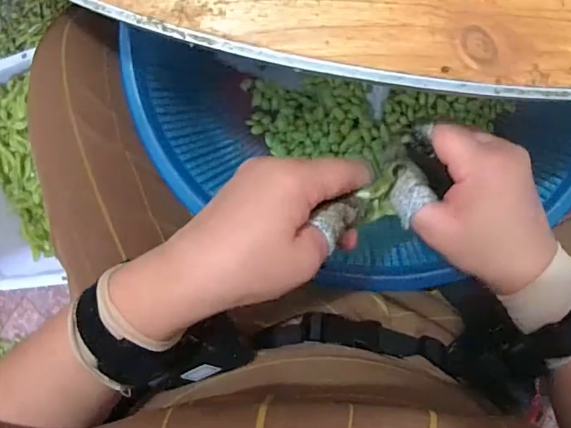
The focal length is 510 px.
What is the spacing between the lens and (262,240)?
0.25 m

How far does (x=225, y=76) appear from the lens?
498 mm

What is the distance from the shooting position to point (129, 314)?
24.9cm

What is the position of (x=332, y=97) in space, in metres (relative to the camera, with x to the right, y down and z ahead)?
(0.045, -0.114, 0.484)

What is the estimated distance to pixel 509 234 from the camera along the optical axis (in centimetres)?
25.8

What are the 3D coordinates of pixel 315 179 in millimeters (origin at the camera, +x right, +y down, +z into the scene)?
(16, -18, 265)

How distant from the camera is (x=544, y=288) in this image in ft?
0.85

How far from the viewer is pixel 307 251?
0.846 feet

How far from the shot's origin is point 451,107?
1.544 feet

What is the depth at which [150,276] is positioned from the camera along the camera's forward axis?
251 mm

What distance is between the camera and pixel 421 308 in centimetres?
36.9
